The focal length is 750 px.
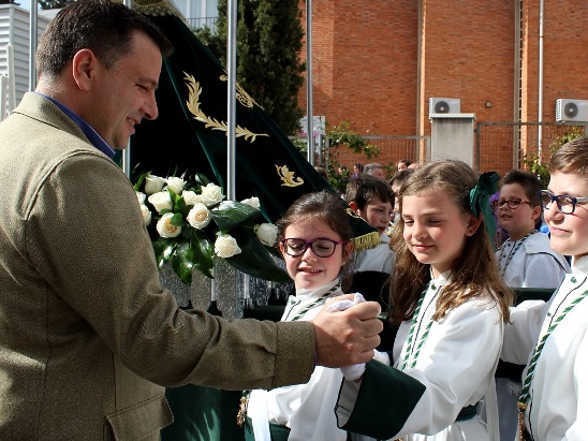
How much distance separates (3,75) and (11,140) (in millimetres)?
2685

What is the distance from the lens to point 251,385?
5.67 feet

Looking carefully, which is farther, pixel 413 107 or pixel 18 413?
pixel 413 107

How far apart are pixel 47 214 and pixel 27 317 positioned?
24 cm

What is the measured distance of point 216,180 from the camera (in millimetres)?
3556

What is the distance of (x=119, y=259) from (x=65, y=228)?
124mm

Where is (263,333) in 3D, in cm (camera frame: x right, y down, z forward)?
(-7, 26, 174)

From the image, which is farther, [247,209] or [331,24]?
[331,24]

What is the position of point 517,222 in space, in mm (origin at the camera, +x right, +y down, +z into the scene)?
(1283, 12, 4280)

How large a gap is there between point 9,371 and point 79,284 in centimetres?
26

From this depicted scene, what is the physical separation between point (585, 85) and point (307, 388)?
1709 centimetres

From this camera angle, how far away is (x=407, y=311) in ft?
8.45

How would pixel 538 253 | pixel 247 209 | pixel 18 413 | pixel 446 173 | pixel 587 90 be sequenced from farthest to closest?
pixel 587 90, pixel 538 253, pixel 247 209, pixel 446 173, pixel 18 413

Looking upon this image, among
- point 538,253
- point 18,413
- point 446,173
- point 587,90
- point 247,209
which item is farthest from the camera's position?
point 587,90

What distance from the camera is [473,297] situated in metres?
2.25

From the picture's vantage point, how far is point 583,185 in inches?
82.5

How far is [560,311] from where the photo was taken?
213cm

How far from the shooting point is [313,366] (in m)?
1.76

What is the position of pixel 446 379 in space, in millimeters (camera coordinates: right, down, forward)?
(421, 437, 2059)

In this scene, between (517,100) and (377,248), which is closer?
(377,248)

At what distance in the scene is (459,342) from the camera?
2.15 meters

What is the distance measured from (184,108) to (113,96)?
155 cm

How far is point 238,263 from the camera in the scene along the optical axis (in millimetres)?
3006
